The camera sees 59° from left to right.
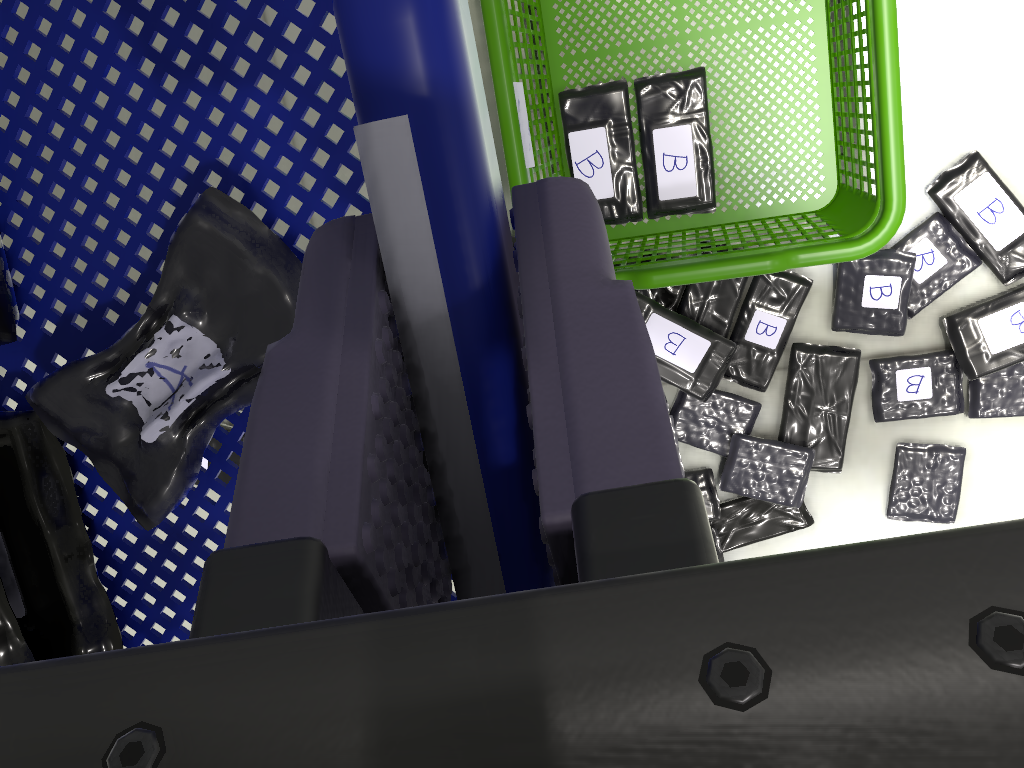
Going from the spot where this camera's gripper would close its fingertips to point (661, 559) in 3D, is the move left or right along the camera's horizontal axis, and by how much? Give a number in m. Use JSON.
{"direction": "right", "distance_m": 0.017}

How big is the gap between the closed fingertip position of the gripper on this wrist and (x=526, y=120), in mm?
556

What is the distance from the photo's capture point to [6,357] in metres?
0.225

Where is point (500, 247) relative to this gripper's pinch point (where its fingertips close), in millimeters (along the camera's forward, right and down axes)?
(-21, 4, -5)

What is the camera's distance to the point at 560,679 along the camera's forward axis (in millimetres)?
63

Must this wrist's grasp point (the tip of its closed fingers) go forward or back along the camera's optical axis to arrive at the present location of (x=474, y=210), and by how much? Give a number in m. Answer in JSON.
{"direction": "back", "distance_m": 0.026}

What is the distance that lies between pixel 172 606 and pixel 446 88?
0.182m

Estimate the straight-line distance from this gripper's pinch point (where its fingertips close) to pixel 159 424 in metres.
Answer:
0.107

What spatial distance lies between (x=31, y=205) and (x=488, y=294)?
156mm

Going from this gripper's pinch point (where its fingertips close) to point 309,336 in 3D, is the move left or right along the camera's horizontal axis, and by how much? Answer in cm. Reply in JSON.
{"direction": "left", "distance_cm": 1.8}

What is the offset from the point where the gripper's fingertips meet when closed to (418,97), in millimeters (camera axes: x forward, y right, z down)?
(-30, -5, -20)

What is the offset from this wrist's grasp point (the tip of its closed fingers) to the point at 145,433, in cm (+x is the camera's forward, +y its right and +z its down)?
(7.4, -7.8, 2.3)

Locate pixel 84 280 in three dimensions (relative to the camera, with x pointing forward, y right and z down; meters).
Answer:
(0.216, -0.102, -0.025)

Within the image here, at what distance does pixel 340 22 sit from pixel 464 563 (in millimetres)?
66

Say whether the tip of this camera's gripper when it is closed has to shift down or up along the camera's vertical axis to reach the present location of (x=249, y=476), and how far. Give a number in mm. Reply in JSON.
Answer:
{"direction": "down", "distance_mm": 21}

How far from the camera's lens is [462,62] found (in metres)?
0.104

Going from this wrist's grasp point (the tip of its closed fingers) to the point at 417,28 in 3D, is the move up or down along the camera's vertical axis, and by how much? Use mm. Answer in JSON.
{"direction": "up", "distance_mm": 27}

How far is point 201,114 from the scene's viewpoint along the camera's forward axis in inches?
7.87

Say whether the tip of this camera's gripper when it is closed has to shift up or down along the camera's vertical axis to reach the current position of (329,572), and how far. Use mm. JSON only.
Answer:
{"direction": "down", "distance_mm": 29}

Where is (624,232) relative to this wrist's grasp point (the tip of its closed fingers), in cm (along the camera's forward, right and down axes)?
(59.8, 9.6, -11.0)
